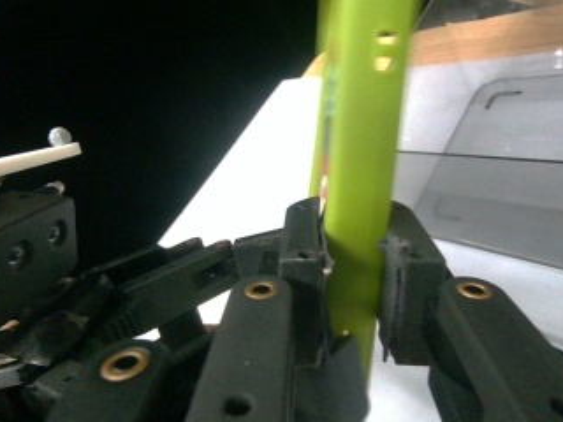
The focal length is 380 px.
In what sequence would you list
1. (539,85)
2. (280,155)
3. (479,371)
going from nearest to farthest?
1. (479,371)
2. (539,85)
3. (280,155)

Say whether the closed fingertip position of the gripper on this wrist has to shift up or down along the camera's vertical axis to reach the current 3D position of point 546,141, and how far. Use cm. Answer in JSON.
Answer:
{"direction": "up", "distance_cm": 5.6}

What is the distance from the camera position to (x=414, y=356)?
8.0cm

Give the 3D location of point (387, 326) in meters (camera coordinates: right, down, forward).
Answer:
(0.023, 0.025, 0.082)

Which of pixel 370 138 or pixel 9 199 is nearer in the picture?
pixel 370 138

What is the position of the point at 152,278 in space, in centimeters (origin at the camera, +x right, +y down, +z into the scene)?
(-4.9, 2.6, 15.1)

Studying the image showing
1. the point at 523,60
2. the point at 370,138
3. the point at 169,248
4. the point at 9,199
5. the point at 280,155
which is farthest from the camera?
the point at 280,155

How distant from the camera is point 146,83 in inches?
32.94

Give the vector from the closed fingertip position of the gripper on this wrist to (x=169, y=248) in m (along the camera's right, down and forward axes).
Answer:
(-0.066, 0.011, 0.063)

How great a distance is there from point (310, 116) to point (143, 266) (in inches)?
13.66

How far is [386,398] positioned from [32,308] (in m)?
0.19

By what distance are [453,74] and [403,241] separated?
0.34 meters

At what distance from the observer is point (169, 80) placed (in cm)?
86.9

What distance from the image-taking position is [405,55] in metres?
0.07

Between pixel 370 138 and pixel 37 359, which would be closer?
pixel 370 138

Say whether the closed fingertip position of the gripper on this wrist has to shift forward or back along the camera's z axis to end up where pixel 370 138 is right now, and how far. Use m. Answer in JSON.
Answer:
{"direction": "back", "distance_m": 0.033}

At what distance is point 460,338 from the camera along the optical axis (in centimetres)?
6.1

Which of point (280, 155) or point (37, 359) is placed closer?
point (37, 359)

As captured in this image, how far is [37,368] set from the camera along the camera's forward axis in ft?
0.37

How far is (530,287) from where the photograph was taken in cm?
21.1

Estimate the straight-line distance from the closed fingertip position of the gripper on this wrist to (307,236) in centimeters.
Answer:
2.9

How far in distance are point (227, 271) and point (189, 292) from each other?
0.02 metres

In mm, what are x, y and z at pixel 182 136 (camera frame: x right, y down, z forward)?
(-228, -173, 899)

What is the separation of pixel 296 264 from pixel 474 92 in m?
0.32

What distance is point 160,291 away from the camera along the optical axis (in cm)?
15.0

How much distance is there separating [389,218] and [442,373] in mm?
35

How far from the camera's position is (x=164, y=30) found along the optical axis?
0.85 metres
